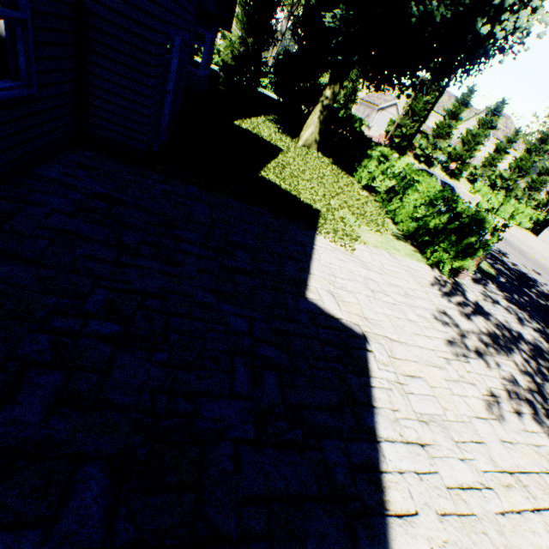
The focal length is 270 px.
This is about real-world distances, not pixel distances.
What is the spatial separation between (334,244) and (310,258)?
129cm

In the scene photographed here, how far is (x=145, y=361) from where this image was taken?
255 cm

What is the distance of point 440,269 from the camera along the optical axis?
801 cm

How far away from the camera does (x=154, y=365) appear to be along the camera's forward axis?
8.38 feet

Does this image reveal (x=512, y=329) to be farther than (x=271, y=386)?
Yes

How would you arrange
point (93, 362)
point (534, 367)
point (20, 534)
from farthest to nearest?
point (534, 367)
point (93, 362)
point (20, 534)

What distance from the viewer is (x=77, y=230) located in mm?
3484

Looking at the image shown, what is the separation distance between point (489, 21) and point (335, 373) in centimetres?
1407

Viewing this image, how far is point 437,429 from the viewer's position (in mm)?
3318

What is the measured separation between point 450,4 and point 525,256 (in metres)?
14.5

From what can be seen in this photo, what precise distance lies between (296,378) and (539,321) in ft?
28.5

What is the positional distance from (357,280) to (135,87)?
546 cm

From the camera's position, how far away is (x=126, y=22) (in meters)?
4.45

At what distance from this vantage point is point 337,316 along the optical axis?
4.28m

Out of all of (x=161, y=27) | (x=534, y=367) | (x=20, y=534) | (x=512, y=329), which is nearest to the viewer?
(x=20, y=534)

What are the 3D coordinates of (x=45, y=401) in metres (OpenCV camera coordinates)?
(-1.69, 0.94, 2.03)

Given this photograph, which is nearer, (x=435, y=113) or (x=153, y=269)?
(x=153, y=269)

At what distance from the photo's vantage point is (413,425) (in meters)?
3.22

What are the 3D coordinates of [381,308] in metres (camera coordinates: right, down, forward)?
(1.94, 0.62, 4.98)

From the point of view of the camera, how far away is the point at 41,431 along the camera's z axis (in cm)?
190

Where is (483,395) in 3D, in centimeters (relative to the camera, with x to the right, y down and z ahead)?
(320, 185, 421)

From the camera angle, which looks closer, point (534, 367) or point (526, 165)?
point (534, 367)

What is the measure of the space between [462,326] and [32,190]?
7.83 m
